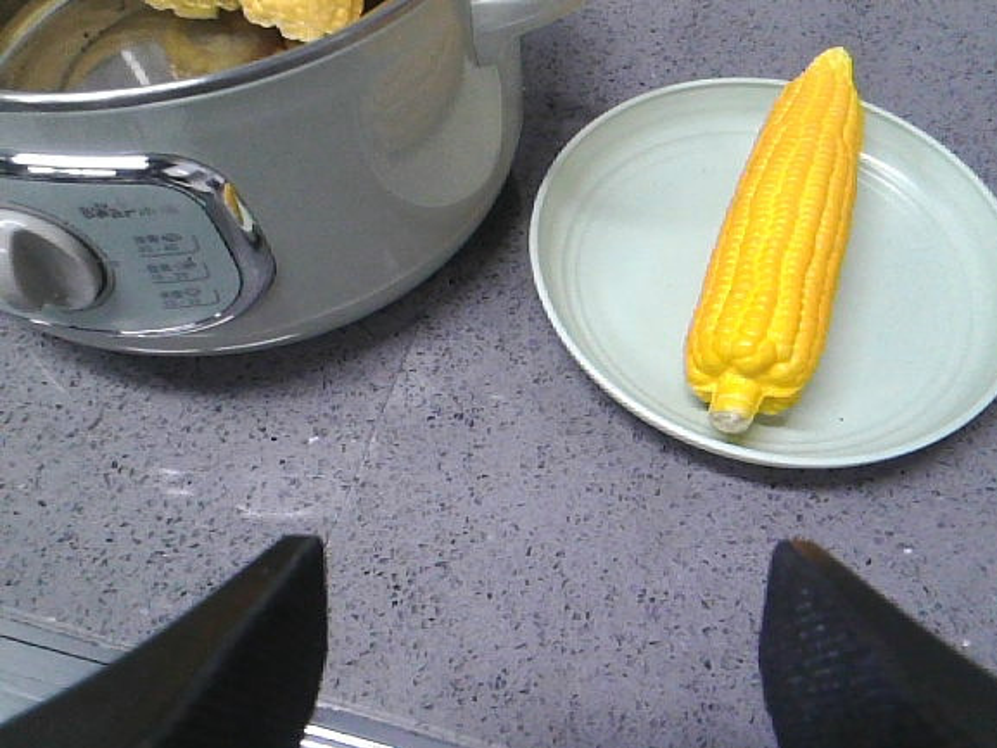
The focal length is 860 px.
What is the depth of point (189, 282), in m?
0.27
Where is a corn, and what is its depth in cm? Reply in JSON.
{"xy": [757, 329], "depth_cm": 29.6}
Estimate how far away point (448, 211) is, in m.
0.32
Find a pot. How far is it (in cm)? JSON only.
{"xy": [209, 197], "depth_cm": 24.8}
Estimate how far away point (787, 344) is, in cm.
29.6
